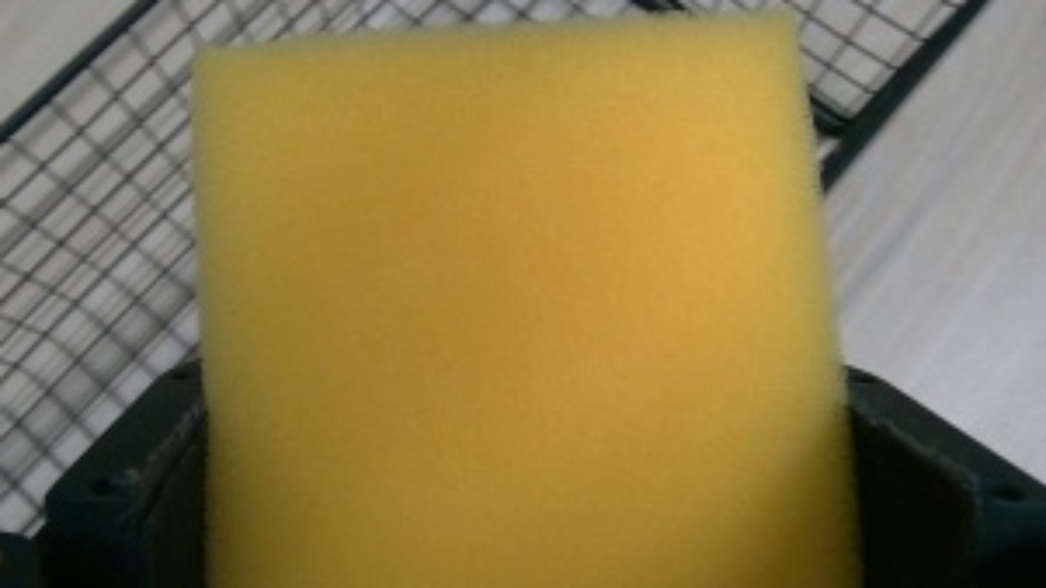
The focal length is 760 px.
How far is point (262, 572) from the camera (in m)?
0.079
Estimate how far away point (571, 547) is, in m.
0.077
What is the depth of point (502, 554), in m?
0.077
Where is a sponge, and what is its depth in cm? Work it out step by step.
Location: (533, 572)
Edges: (210, 407), (838, 388)
Size in pixels = √((838 − 210)² + (407 − 388)²) = 628 px
Real size ≈ 6.8 cm
Depth = focal length × real size / size in pixels = 760 × 6.8 / 628 = 8.2 cm
